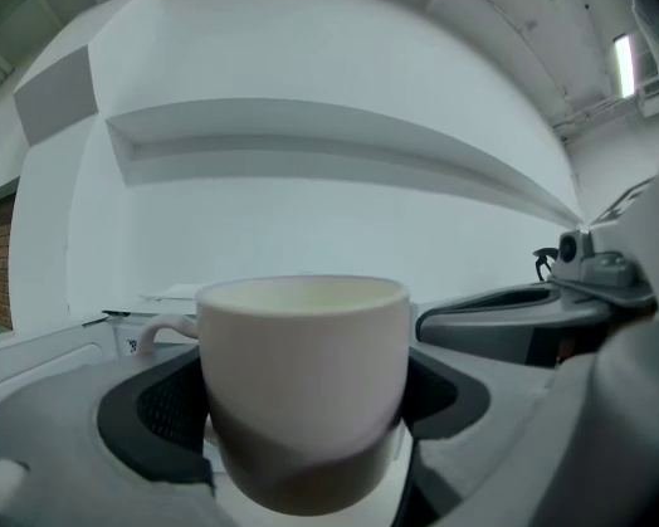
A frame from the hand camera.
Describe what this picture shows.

A pale mug is held between the grey and black jaws of a gripper, with a white wall behind it.

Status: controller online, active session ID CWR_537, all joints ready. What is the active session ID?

The active session ID is CWR_537.

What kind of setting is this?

An indoor room with white walls

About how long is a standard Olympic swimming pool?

50 metres

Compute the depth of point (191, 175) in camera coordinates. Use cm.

45.2cm

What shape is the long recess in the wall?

It is a long, narrow band that looks curved in this wide-angle view.

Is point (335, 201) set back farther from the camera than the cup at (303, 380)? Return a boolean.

true

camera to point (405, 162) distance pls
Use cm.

67.2cm

